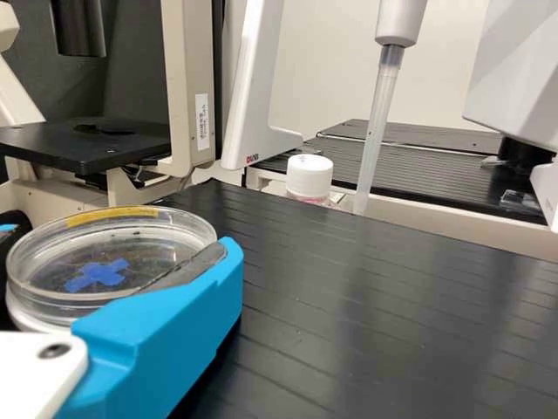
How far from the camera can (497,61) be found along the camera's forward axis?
0.47m

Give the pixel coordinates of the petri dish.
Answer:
(131, 262)

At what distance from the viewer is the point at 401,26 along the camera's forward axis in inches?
11.88

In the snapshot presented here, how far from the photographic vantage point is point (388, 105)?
1.078 ft

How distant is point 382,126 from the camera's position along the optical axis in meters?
0.33

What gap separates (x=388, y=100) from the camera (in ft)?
1.07
